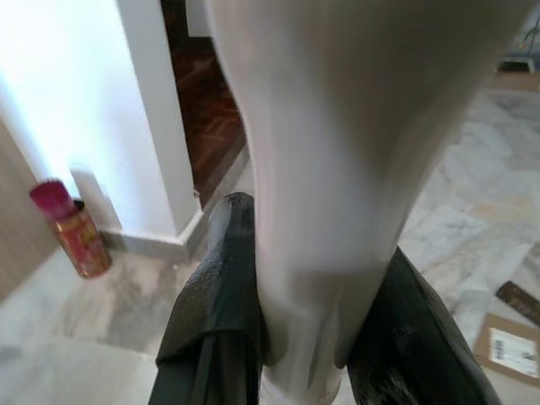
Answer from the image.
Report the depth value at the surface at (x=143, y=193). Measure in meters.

0.894

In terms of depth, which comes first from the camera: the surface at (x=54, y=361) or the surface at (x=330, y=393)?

surface at (x=330, y=393)

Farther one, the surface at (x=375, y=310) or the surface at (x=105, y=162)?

surface at (x=105, y=162)

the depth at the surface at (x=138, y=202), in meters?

0.923

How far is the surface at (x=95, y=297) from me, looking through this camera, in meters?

0.942

